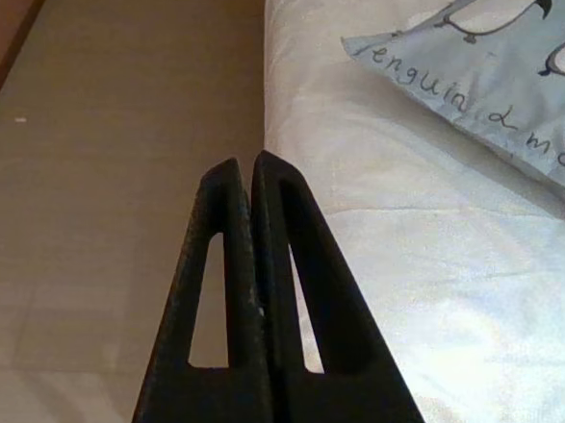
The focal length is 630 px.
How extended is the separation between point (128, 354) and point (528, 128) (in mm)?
804

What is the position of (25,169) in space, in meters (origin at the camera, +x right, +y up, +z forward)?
(-0.619, 0.100, 1.441)

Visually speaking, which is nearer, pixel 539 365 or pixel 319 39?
pixel 539 365

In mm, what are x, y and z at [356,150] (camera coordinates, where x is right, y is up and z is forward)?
(77, 65, 684)

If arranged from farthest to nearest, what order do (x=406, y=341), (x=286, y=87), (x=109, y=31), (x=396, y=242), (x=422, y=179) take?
1. (x=109, y=31)
2. (x=286, y=87)
3. (x=422, y=179)
4. (x=396, y=242)
5. (x=406, y=341)

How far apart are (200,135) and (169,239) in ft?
1.15

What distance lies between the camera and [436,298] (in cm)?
56.1

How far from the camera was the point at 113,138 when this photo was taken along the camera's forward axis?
1539 millimetres

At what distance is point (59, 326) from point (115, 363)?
0.468ft

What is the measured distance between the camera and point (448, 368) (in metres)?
0.54

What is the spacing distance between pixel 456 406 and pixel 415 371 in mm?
46

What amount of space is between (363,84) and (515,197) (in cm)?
22.9

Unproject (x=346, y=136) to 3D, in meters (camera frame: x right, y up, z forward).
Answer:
(0.068, 0.081, 0.701)

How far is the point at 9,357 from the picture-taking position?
1.10 metres

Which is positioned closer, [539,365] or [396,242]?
[539,365]

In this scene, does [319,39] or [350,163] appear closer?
[350,163]

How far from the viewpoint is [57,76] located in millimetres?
1704

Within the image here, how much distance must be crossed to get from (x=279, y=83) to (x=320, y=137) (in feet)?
0.49

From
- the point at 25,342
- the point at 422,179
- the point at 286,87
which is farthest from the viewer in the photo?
the point at 25,342

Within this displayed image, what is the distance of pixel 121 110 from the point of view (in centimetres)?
162.0

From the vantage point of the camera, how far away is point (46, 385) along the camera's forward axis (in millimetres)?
1074

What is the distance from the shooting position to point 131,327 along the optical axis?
1.17 m

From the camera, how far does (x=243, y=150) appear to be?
1.55 m
